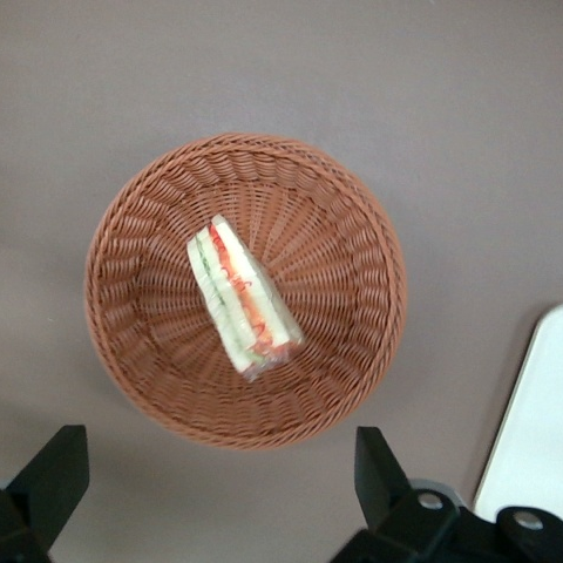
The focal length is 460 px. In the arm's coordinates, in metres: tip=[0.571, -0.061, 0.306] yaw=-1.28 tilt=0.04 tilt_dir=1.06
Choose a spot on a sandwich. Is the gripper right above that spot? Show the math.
Sandwich: pixel (242, 299)
Where the gripper would land: (248, 321)
Gap right in the picture: about -0.005 m
Gap up in the picture: about 0.014 m
Picture right, in the arm's axes = (cos(yaw), sin(yaw)) = (cos(-1.28), sin(-1.28)) = (0.287, -0.958)
Picture up, in the arm's axes = (-sin(yaw), cos(yaw)) = (0.958, 0.287)
Move = gap right * picture right + gap up * picture up = -0.005 * (0.287, -0.958) + 0.014 * (0.958, 0.287) = (0.012, 0.009) m
New position = tip + move = (0.571, -0.061) + (0.012, 0.009) = (0.583, -0.052) m
Length of the move = sqrt(0.012^2 + 0.009^2) = 0.015 m
Lined up (within 0.02 m)? 0.015 < 0.02, so yes
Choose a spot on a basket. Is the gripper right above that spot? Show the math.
Basket: pixel (350, 246)
Where the gripper would land: (248, 321)
Gap right in the picture: about 0.096 m
Gap up in the picture: about 0.052 m
Picture right, in the arm's axes = (cos(yaw), sin(yaw)) = (cos(-1.28), sin(-1.28)) = (0.287, -0.958)
Picture up, in the arm's axes = (-sin(yaw), cos(yaw)) = (0.958, 0.287)
Move = gap right * picture right + gap up * picture up = 0.096 * (0.287, -0.958) + 0.052 * (0.958, 0.287) = (0.077, -0.077) m
New position = tip + move = (0.571, -0.061) + (0.077, -0.077) = (0.648, -0.138) m
Length of the move = sqrt(0.077^2 + (-0.077)^2) = 0.109 m
Lined up (within 0.02 m)? 0.109 >= 0.02, so no
